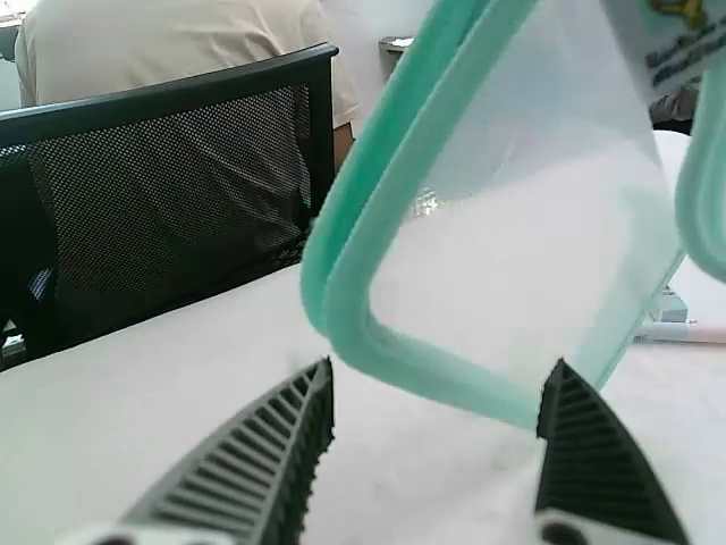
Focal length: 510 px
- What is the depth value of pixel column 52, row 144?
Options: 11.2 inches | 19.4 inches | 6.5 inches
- 19.4 inches
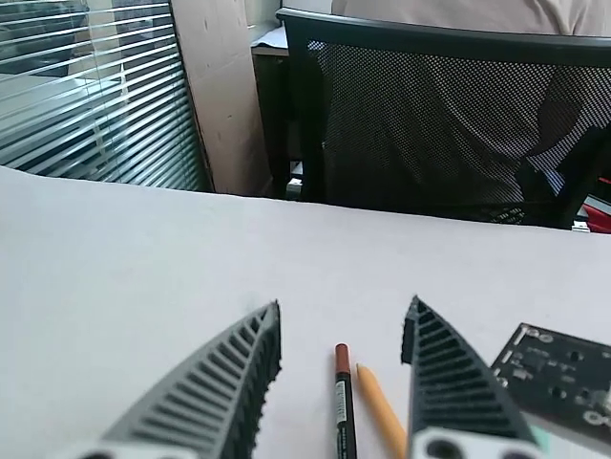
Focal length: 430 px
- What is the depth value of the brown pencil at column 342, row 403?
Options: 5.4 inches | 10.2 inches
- 10.2 inches
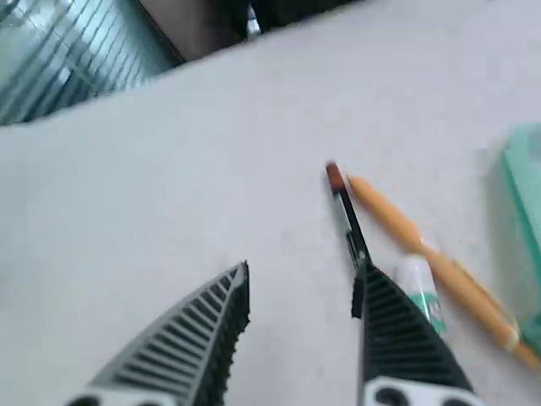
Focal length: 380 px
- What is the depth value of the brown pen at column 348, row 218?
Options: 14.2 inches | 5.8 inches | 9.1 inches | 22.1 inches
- 9.1 inches
